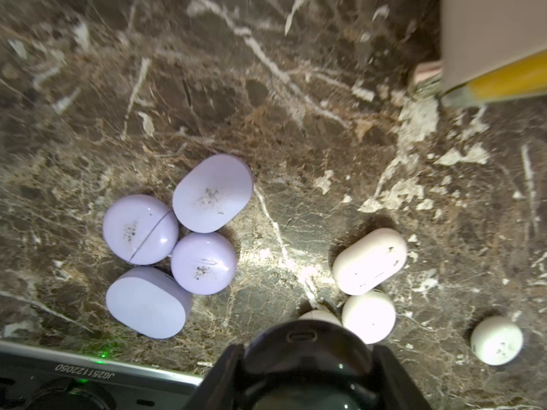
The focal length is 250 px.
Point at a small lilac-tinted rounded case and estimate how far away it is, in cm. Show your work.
Position in the image: (204, 259)
Edges: (171, 263), (236, 263)
Apparent span = 236 - 171 = 65 px
Physical span ≈ 4.8 cm
Distance = focal length * physical span / apparent span = 250 * 4.8 / 65 = 18.5 cm
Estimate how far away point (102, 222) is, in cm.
18.9
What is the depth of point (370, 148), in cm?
19.9
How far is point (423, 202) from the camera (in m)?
0.22
